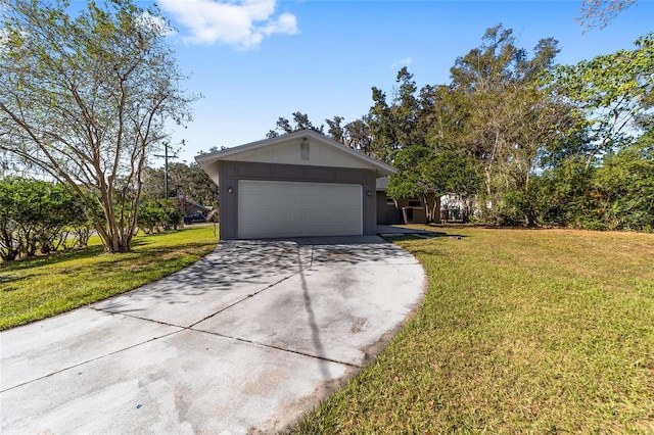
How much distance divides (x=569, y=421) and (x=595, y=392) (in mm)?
459

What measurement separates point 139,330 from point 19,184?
8.84 meters

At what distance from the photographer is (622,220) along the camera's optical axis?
10.8 m

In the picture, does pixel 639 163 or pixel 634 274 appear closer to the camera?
pixel 634 274

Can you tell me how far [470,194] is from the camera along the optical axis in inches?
629

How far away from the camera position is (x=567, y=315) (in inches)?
122

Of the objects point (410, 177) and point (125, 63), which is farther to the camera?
point (410, 177)

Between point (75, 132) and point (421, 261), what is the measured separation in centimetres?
976

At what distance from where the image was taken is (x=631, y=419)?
5.43 feet

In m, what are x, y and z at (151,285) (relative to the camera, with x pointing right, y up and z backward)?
(-3.00, -1.16, -4.42)

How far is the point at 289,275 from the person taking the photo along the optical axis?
4863mm

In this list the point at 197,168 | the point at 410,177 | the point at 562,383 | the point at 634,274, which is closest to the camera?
the point at 562,383

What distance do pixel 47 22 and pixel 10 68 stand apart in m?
1.30

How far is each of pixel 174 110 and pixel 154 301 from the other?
6.96 meters

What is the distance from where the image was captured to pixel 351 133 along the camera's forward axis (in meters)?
35.2

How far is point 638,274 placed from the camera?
4762mm

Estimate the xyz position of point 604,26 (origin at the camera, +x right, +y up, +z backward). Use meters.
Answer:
(5.92, 4.09, -5.52)

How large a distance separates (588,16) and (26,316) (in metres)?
11.0

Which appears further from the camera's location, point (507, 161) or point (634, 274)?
point (507, 161)

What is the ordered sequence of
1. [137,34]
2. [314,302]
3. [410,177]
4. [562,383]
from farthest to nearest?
[410,177]
[137,34]
[314,302]
[562,383]

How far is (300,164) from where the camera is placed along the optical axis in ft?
30.8

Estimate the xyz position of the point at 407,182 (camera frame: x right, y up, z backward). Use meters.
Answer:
(4.60, 2.02, -14.84)

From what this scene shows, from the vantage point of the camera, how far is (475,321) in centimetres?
298
